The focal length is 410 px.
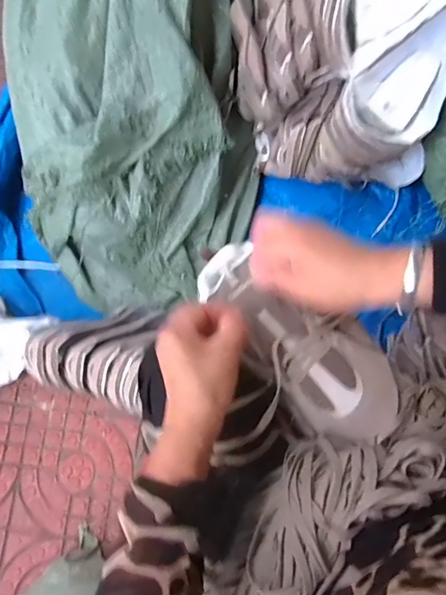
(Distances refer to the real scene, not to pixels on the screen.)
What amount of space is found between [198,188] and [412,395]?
2.139 feet

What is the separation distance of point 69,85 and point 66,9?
12.0 centimetres

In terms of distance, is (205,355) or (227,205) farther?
(227,205)

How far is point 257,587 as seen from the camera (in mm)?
328

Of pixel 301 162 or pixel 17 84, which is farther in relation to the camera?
pixel 301 162

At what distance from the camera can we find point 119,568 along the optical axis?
26.9 centimetres

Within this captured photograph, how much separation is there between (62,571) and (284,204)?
0.884 m

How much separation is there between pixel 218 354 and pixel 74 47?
70.3 cm

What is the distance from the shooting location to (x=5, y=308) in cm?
92.3

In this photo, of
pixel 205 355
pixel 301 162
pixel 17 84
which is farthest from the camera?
pixel 301 162

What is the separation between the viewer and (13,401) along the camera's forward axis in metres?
0.935

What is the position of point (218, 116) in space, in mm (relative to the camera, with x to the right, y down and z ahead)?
(-9, -364, 831)

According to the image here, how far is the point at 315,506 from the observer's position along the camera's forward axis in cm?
33.6

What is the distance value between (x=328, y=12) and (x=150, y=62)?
349mm

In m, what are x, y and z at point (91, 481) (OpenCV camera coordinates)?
(-0.283, 0.394, 0.888)

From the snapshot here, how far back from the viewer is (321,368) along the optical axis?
15.68 inches

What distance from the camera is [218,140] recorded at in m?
0.862

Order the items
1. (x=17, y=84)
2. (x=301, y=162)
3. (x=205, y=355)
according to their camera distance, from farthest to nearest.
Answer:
1. (x=301, y=162)
2. (x=17, y=84)
3. (x=205, y=355)

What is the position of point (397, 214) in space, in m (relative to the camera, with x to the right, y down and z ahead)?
(0.400, -0.190, 0.952)

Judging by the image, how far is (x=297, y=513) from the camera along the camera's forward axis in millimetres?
335

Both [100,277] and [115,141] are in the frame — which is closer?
[115,141]

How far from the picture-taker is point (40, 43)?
744 millimetres

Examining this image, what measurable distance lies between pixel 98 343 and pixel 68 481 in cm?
33.8
